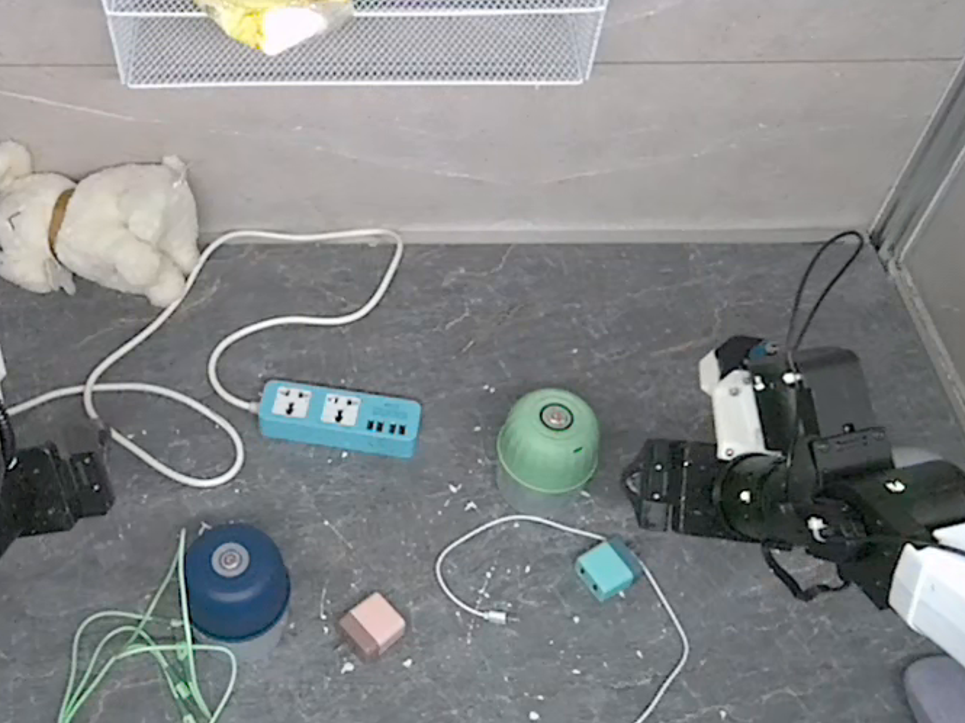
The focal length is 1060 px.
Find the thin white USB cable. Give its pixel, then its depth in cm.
(663, 598), 94.5 cm
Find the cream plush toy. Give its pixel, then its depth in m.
(142, 217), 1.112 m
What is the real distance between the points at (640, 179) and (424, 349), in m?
0.329
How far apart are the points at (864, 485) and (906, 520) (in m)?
0.032
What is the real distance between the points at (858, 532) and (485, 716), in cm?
39.8
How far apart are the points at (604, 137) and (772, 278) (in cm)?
25.9
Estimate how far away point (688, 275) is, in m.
1.203
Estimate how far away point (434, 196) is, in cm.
121.4
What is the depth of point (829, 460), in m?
0.639
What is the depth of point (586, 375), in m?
1.112
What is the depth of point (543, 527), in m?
0.991
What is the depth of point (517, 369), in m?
1.115
